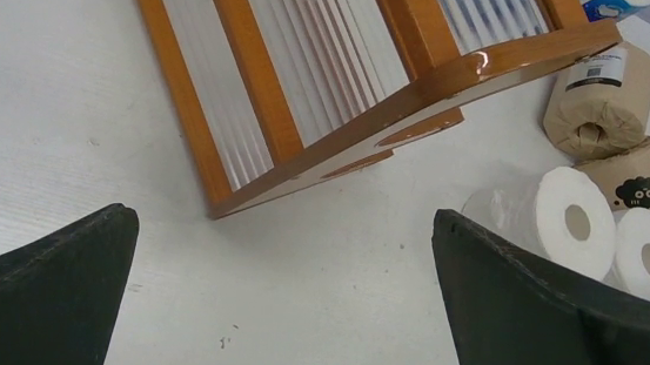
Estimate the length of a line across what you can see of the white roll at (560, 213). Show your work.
Actual span ~ 12.4 cm
Endpoints: (498, 186), (614, 238)
Span in the image = sqrt((614 - 498)**2 + (238 - 186)**2) = 127 px
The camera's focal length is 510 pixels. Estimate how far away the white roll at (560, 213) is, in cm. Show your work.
Depth = focal length * actual span / span in the image = 510 * 12.4 / 127 = 49.8 cm
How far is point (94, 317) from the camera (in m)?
0.121
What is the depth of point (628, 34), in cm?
80.1
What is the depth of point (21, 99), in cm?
39.1
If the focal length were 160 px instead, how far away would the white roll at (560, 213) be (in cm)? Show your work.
Depth = focal length * actual span / span in the image = 160 * 12.4 / 127 = 15.6 cm
